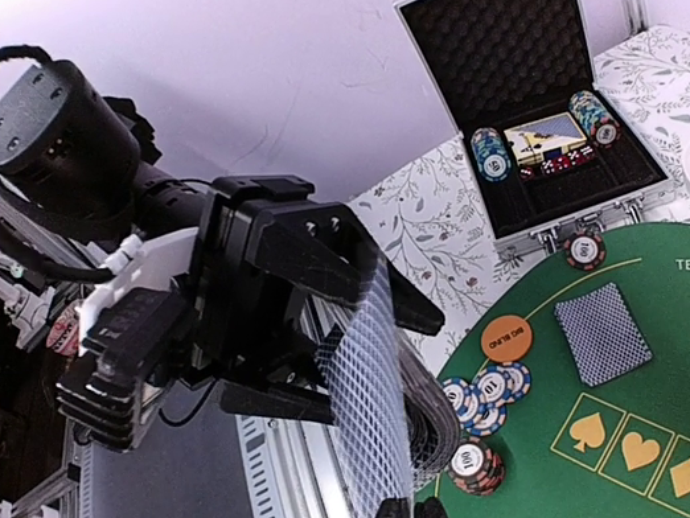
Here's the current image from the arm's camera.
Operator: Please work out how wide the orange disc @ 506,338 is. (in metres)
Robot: 0.048 m
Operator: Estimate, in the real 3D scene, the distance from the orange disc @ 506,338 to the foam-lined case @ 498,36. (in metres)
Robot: 0.351 m
